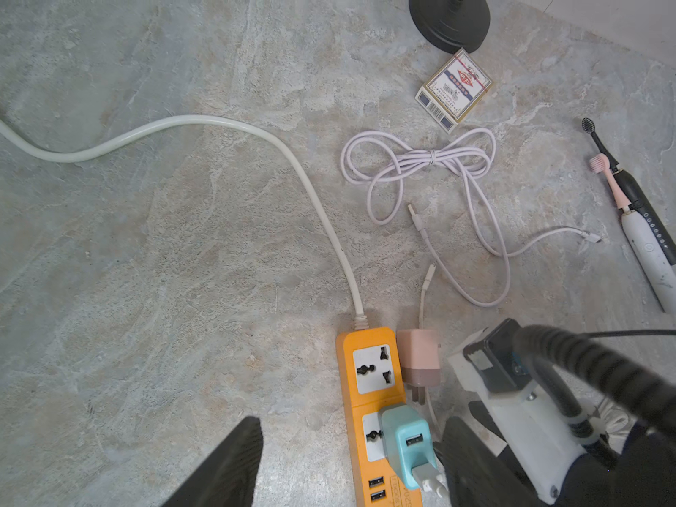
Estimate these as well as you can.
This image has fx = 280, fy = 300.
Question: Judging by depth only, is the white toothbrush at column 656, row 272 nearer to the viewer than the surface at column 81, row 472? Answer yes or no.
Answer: No.

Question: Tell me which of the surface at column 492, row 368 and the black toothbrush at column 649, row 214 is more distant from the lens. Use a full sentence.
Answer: Given the surface at column 492, row 368 and the black toothbrush at column 649, row 214, the farther one from the lens is the black toothbrush at column 649, row 214.

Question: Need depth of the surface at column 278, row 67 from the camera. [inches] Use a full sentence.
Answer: The surface at column 278, row 67 has a depth from the camera of 12.2 in.

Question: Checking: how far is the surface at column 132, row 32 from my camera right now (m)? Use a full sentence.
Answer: The camera sees the surface at column 132, row 32 at a depth of 0.287 m.

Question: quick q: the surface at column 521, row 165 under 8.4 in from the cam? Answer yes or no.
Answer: No.

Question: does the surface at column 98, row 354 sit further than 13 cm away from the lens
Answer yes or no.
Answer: Yes.

